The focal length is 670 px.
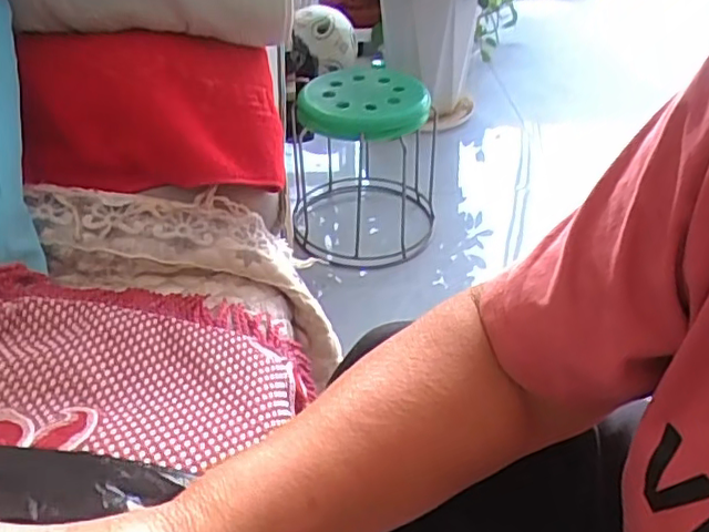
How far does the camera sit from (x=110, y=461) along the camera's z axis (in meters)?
0.368

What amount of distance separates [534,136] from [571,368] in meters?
2.013

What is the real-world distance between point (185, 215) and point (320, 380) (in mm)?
191

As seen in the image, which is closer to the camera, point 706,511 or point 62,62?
point 706,511

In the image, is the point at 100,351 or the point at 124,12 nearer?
the point at 100,351

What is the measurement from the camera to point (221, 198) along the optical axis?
1.724 feet

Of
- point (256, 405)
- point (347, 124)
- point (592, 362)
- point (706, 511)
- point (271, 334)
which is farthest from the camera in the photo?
point (347, 124)

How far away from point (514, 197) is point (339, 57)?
770 millimetres

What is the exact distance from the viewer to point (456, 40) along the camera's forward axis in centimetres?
167.3

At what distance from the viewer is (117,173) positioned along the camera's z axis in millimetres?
558

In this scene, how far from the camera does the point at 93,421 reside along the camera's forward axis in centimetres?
40.1

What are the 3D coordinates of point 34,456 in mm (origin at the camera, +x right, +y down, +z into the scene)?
(-174, 103, 363)

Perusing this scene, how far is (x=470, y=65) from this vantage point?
1804 millimetres

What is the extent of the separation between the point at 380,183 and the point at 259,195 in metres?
0.918

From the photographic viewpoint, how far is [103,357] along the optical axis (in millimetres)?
446

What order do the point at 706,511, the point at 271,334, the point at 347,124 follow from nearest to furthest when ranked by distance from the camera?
1. the point at 706,511
2. the point at 271,334
3. the point at 347,124

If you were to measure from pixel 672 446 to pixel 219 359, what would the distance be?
28.8 centimetres

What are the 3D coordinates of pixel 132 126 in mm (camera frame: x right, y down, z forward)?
(-176, -110, 530)

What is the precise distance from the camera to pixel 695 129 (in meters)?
0.252

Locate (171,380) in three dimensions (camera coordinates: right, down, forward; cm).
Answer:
(-12.2, 7.6, 44.3)

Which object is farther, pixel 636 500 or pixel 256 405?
pixel 256 405

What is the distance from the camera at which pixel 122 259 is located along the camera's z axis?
1.733 ft

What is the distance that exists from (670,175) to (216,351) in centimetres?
31.4
